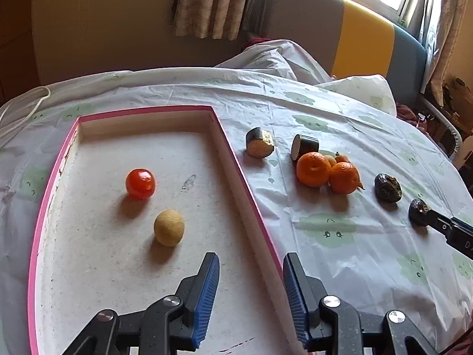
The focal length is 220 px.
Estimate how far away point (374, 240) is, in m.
0.225
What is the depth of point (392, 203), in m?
0.276
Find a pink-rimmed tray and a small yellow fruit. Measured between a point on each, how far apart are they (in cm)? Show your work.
Pink-rimmed tray: at (241, 181), depth ≈ 20.5 cm
Small yellow fruit: at (169, 228), depth ≈ 16.2 cm
Difference across the image ≈ 6.5 cm
Depth difference = 20.5 − 16.2 = 4.3 cm
Total distance = √(difference across the image² + depth difference²) = √(6.5² + 4.3²) = 7.8 cm
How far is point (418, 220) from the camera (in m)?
0.253
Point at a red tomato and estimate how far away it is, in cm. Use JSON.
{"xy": [140, 183], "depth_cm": 18.1}
